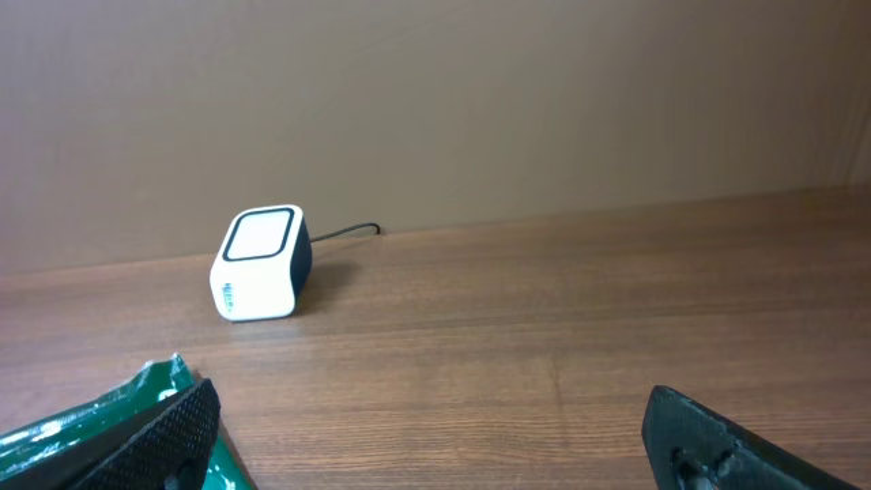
Lining the jaws up with the teal packet requires a translation of 28.9 cm left and 20.1 cm down.
The approach depth from the fingertips to the teal packet is about 17.1 cm.
